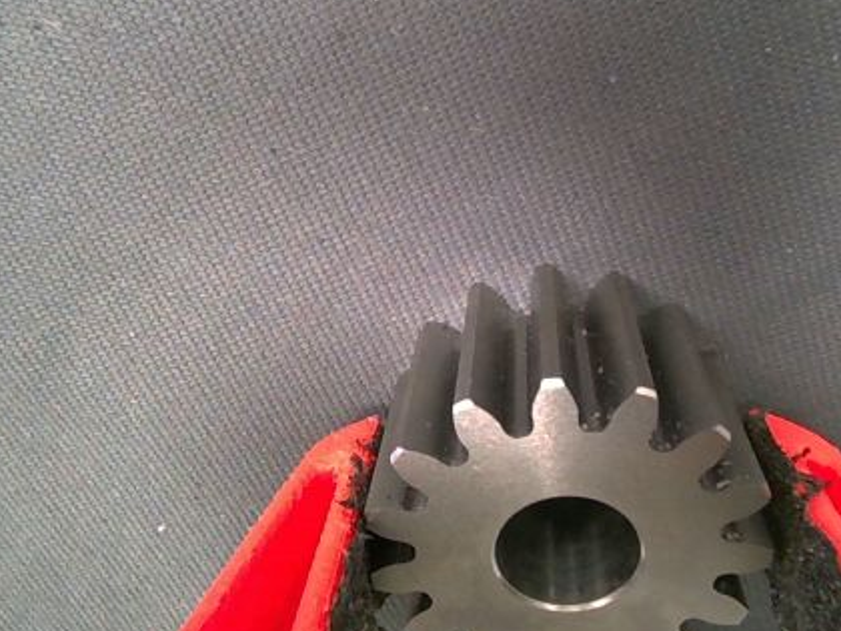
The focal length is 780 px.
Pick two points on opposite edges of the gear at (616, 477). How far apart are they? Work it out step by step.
Actual size ~ 3.9 cm
Opposite edges: (375, 477), (761, 477)
Size in pixels = 761 - 375 = 386 px
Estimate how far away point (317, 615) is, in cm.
6.4
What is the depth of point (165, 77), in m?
0.083
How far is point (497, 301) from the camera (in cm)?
9.1
